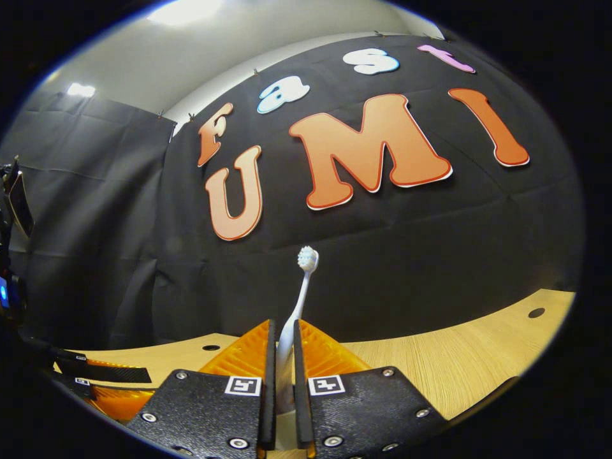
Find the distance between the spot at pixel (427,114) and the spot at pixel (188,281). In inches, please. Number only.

41.9

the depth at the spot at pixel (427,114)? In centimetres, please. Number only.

37.6

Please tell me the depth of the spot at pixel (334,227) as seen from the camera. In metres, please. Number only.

0.489

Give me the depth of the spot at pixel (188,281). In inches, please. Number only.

28.7

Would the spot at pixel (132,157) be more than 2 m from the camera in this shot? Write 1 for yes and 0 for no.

0

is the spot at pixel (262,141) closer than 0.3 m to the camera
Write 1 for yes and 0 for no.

0

